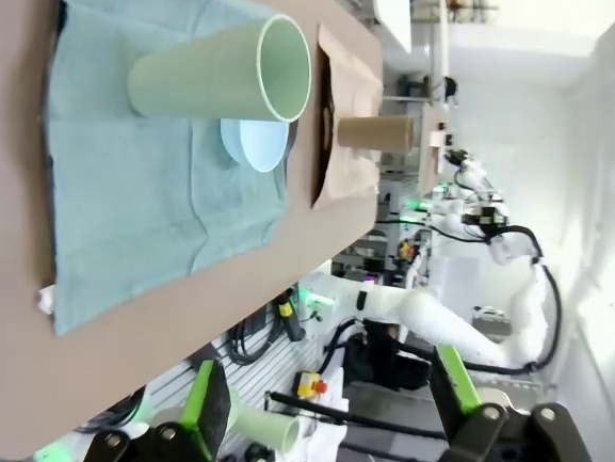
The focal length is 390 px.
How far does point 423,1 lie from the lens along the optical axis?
11.764 feet

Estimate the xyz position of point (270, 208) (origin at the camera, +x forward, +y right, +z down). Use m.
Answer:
(0.579, -0.056, -0.034)

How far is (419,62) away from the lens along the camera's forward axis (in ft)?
13.707

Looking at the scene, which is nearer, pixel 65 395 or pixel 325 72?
pixel 65 395

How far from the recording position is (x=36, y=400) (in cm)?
26.4

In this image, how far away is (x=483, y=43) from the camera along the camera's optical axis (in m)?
3.575

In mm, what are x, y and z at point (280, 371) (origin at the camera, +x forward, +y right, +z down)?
(1068, -76, 406)

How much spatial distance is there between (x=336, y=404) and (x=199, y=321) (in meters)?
1.021

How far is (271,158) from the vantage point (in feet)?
1.589

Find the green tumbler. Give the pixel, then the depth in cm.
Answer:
(222, 70), 25.9 cm

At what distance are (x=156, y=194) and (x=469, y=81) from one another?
477.9 centimetres

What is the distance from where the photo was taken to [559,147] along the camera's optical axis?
3.830 metres

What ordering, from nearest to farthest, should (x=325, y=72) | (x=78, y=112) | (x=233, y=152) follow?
(x=78, y=112) < (x=233, y=152) < (x=325, y=72)

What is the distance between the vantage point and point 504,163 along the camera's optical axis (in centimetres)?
424.2

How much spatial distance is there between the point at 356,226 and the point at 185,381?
0.609 m

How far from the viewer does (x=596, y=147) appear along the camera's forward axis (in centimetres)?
304.9

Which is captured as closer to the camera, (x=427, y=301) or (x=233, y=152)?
(x=233, y=152)

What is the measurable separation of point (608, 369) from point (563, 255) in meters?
1.941
